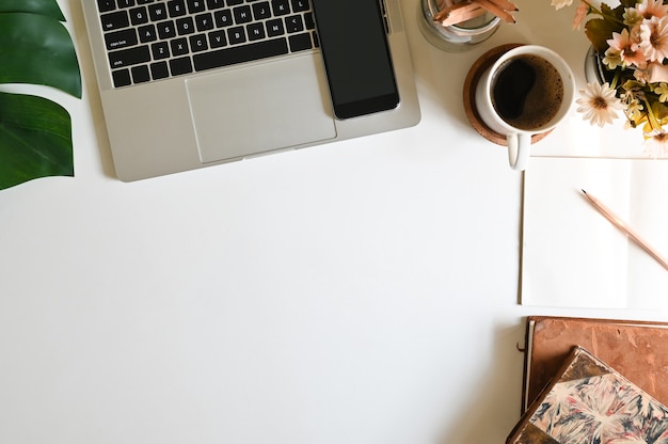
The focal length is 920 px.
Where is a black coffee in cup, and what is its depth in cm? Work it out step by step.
Pixel: (527, 92)
Endpoints: (526, 129), (528, 54)
Apparent size = √((528 − 526)² + (129 − 54)²) = 75 px
True size ≈ 7.2 cm
Depth = focal length × true size ÷ apparent size = 920 × 7.2 ÷ 75 = 88.3 cm
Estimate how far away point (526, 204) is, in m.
0.92
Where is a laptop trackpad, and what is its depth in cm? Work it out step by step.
Pixel: (260, 108)
Endpoints: (193, 122), (328, 95)
Apparent size = √((328 − 193)² + (122 − 95)²) = 138 px
True size ≈ 13.3 cm
Depth = focal length × true size ÷ apparent size = 920 × 13.3 ÷ 138 = 88.7 cm
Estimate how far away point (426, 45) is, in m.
0.91
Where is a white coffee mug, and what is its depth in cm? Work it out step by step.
Pixel: (524, 97)
Endpoints: (510, 167), (544, 47)
Apparent size = √((544 − 510)² + (167 − 47)²) = 125 px
True size ≈ 11.8 cm
Depth = focal length × true size ÷ apparent size = 920 × 11.8 ÷ 125 = 86.8 cm
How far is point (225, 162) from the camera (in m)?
0.90
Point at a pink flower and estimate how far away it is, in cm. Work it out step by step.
Pixel: (599, 104)
Endpoints: (582, 90), (616, 117)
Apparent size = √((616 − 582)² + (117 − 90)²) = 43 px
True size ≈ 4.0 cm
Depth = focal length × true size ÷ apparent size = 920 × 4.0 ÷ 43 = 85.6 cm
